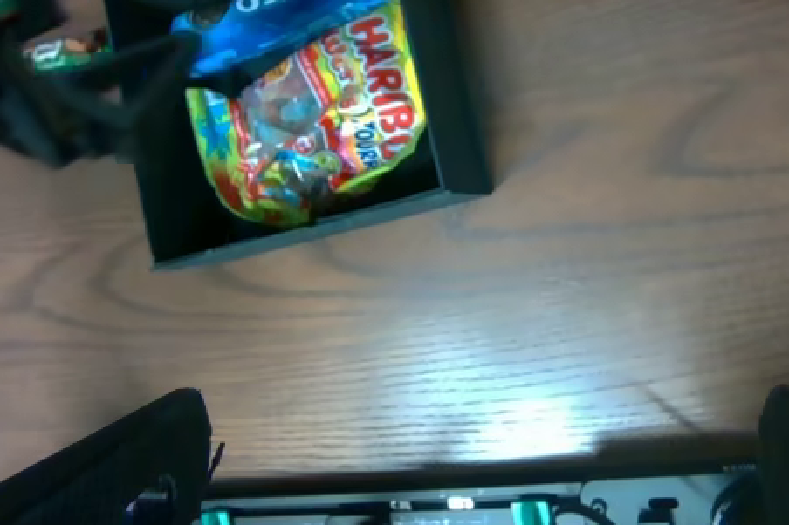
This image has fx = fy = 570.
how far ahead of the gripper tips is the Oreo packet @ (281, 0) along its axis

303 mm.

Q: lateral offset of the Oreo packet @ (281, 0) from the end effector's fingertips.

123 mm left.

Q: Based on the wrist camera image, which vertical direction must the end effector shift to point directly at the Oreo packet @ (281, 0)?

Up.

